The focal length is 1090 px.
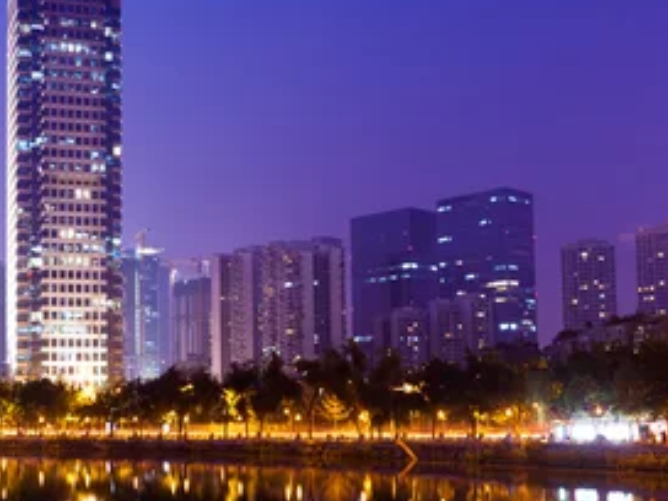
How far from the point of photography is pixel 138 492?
6304cm

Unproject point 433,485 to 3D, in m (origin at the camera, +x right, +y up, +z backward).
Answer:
(5.78, -13.69, -63.51)

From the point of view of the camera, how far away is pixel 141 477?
249 feet

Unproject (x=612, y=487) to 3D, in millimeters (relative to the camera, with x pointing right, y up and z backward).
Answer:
(14892, -12769, -59334)

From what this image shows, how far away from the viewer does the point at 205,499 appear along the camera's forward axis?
57230 mm

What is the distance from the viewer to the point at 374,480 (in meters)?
68.8

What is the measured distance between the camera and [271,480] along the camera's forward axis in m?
70.7

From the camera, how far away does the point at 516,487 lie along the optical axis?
60.7 metres

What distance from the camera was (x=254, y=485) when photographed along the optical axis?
66847 mm

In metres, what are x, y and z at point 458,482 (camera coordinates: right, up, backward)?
(7.32, -13.78, -64.72)

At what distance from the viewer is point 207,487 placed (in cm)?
6559

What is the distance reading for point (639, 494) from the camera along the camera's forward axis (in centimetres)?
5442
